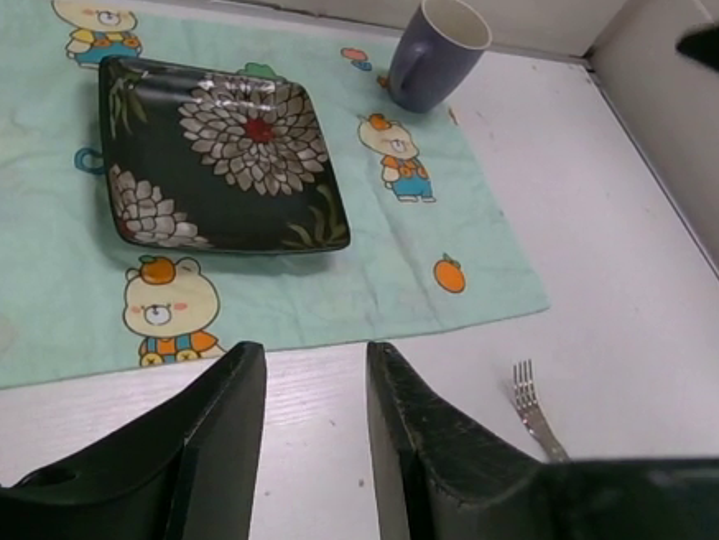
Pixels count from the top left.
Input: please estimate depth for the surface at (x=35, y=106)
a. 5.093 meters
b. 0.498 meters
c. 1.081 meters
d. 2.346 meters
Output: b
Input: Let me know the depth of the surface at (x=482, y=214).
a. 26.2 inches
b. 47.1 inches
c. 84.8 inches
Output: a
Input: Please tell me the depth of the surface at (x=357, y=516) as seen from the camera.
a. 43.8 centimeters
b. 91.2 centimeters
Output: a
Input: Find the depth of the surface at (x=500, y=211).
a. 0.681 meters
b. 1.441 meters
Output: a
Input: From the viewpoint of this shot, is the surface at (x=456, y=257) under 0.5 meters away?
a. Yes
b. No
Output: b
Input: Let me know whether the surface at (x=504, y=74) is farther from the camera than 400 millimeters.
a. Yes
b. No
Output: a
